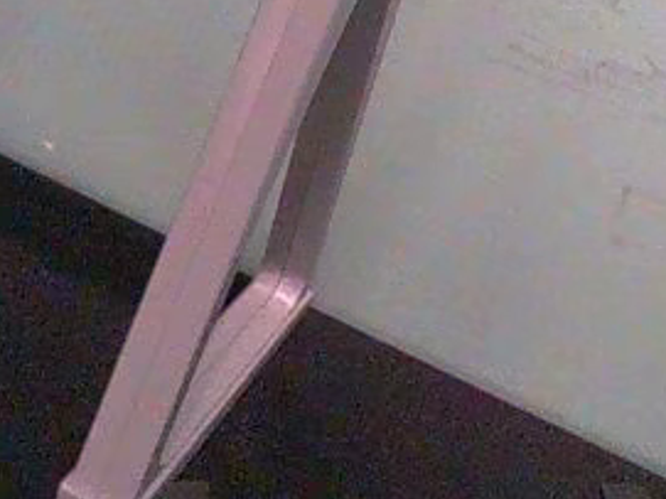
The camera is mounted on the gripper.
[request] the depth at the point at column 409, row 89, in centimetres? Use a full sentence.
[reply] From the lens, the point at column 409, row 89 is about 40.7 centimetres away.
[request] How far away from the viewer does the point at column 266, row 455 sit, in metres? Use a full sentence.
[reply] The point at column 266, row 455 appears at a camera distance of 0.358 metres.
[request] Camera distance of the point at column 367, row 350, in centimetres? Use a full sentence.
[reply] From the viewpoint of this photo, the point at column 367, row 350 is 43.6 centimetres away.
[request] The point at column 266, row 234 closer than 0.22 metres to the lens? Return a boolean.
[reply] False
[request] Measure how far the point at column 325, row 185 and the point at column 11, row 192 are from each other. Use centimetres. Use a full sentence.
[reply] The 3D distance between the point at column 325, row 185 and the point at column 11, row 192 comes to 15.7 centimetres.
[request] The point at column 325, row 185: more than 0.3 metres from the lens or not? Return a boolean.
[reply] True
